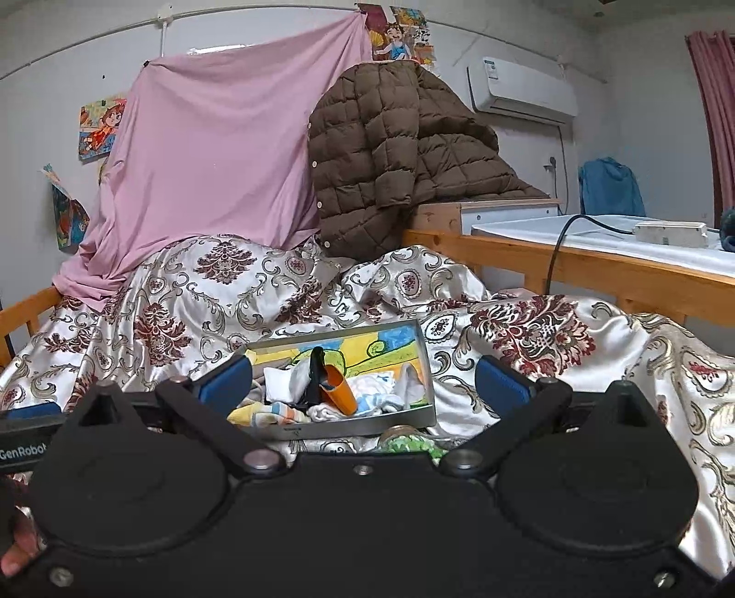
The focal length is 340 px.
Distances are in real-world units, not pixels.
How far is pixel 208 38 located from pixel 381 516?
6.630 feet

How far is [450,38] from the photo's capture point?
1.574 metres

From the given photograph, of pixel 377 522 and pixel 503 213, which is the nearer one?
pixel 377 522

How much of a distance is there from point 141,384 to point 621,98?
3.256m

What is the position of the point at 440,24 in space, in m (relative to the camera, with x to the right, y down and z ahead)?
(0.418, -1.512, 1.536)

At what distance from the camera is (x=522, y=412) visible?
0.233ft

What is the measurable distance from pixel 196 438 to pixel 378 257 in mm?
1184

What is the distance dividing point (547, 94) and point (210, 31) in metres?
1.954

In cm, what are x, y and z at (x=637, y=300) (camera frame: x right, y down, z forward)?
(44.4, 2.7, 43.3)

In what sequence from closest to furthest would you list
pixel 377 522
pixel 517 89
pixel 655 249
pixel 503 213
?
pixel 377 522
pixel 655 249
pixel 503 213
pixel 517 89

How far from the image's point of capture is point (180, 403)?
73mm

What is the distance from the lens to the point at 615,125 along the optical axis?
1.972 metres

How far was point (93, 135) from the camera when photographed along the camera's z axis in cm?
122.8

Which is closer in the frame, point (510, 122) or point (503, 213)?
point (503, 213)

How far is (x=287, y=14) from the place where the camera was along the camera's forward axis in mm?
1382

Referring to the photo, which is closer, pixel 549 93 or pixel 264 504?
pixel 264 504

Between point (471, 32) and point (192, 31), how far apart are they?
1.607m

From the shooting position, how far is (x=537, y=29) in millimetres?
1688

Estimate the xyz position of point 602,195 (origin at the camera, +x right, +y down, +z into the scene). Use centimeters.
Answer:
(156.1, -58.7, 184.1)

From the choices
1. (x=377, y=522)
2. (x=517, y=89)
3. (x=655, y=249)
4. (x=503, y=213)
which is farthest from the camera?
(x=517, y=89)

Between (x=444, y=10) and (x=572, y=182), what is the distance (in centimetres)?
139.5

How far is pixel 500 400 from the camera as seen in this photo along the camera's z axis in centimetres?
10.6

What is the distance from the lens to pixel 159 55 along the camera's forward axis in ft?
4.111
